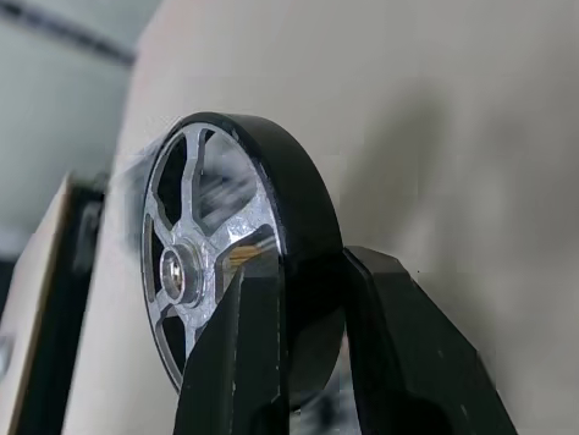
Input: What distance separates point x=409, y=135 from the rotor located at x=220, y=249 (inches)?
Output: ~4.8 in
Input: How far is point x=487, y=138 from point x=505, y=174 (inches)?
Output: ~0.7 in
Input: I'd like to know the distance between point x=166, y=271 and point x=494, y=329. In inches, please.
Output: ~4.3 in
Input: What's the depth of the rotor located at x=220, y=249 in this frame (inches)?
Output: ~5.0 in
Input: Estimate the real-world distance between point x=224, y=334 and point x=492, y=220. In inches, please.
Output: ~5.2 in
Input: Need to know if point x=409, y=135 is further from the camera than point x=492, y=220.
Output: yep
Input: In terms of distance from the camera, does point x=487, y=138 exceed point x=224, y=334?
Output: yep
